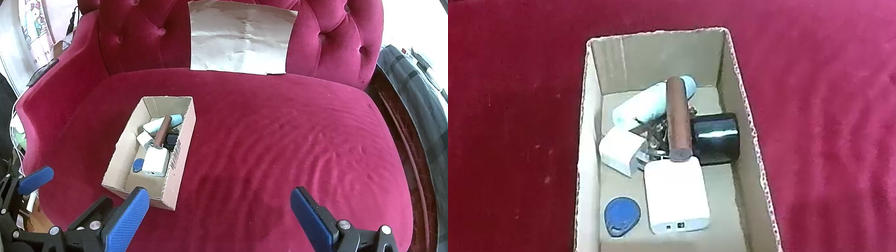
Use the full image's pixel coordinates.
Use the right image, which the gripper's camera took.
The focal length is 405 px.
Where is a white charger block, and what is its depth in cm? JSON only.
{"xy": [676, 198], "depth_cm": 28.3}
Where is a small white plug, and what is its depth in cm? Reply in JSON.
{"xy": [619, 152], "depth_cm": 31.0}
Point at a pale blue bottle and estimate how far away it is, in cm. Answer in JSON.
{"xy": [645, 104], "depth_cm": 32.0}
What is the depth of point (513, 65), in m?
0.418
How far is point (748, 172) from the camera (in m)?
0.275
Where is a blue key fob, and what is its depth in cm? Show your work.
Position in the image: (620, 218)
Endpoints: (605, 227), (636, 202)
Span in the image = sqrt((636 - 605)^2 + (227 - 202)^2) = 40 px
Actual span ≈ 3.0 cm
Distance from the camera = focal length * actual span / span in the image = 405 * 3.0 / 40 = 30.4 cm
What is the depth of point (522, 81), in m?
0.402
